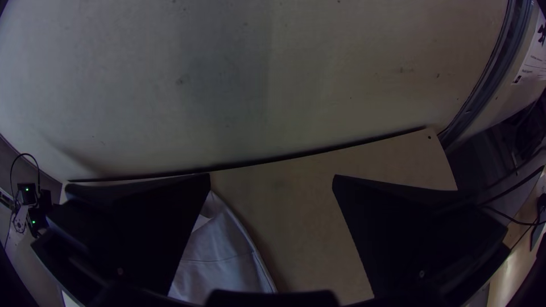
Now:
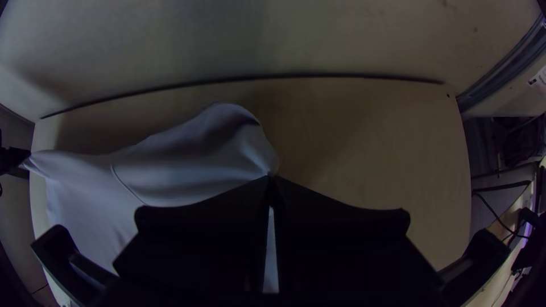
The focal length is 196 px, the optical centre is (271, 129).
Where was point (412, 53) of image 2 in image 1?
[387, 116]
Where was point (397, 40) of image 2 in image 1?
[371, 112]
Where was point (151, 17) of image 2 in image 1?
[182, 125]
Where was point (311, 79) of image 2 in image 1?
[309, 157]
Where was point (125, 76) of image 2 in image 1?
[160, 161]
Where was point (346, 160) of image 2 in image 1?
[341, 214]
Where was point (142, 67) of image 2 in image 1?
[175, 156]
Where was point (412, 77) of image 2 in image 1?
[394, 132]
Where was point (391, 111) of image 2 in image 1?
[375, 168]
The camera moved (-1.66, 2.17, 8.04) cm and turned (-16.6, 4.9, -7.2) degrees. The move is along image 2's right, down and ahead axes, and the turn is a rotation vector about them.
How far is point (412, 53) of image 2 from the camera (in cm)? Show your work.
Same point in image 1: (387, 116)
Lens distortion: too large to triangulate
Depth ≈ 19.3 cm
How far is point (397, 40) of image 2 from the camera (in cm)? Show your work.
Same point in image 1: (371, 112)
Lens distortion: too large to triangulate
Depth ≈ 17.7 cm
